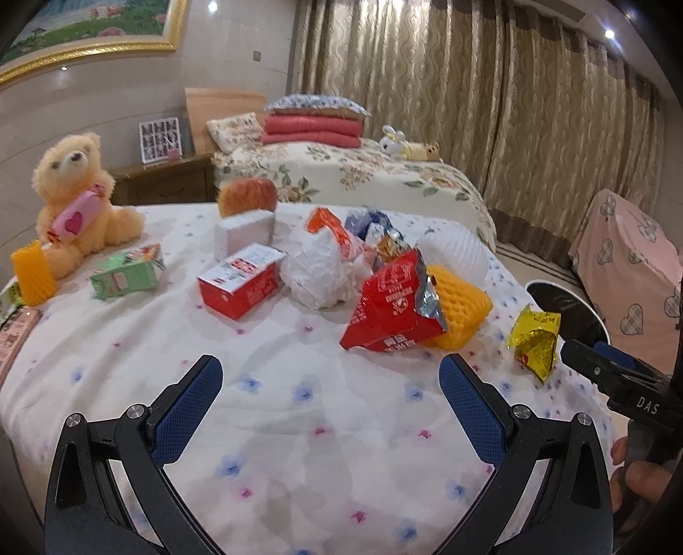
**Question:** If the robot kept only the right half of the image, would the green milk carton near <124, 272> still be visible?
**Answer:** no

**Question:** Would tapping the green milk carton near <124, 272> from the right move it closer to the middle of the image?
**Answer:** no

